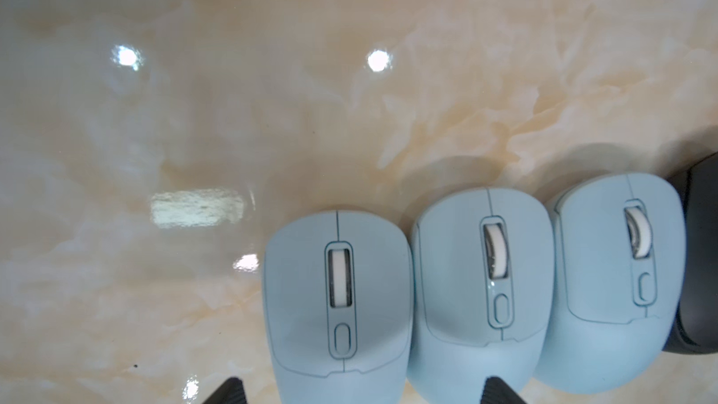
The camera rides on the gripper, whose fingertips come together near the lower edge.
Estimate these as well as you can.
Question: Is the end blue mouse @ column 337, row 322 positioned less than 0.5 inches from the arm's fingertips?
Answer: no

